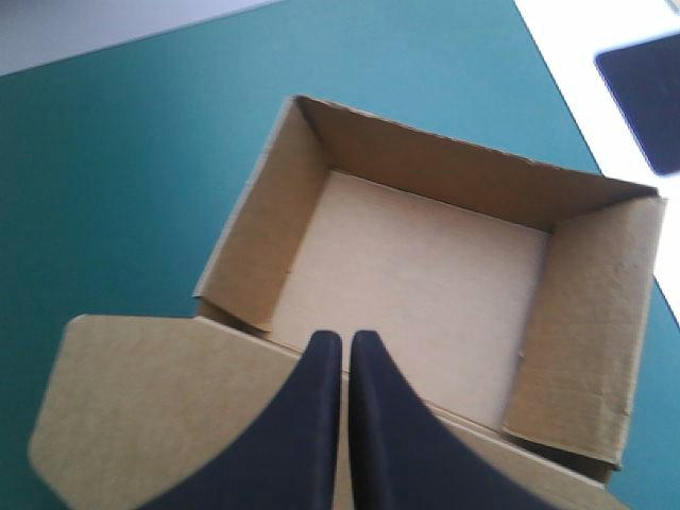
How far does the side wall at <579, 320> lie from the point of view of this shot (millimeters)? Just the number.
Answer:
370
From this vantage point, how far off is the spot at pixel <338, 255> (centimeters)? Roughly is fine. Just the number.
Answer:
48
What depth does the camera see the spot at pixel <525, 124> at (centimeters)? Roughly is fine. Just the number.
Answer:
51
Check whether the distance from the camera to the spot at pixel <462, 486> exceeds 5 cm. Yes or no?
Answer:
yes
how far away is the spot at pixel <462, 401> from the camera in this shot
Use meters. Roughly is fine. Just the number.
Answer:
0.42
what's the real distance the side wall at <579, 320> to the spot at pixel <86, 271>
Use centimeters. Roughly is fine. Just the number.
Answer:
44
